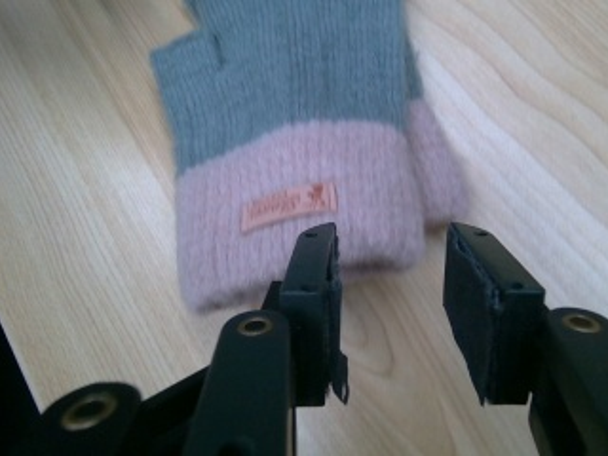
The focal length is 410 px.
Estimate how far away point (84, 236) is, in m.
0.171
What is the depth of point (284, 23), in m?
0.174
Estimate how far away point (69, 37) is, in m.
0.196
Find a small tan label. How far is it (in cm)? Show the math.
Location: (303, 200)
Endpoints: (244, 215), (335, 194)
Size in the image = sqrt((335 - 244)^2 + (215 - 194)^2) = 93 px
Actual size ≈ 3.3 cm
Distance from the camera = focal length * actual size / size in the image = 410 * 3.3 / 93 = 14.5 cm
